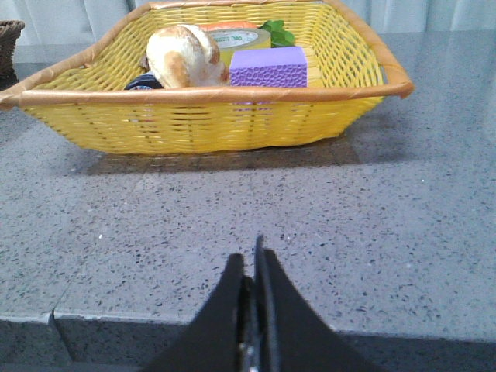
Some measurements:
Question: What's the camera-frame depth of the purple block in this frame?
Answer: About 29.0 cm.

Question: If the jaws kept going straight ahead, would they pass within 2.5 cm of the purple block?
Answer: No.

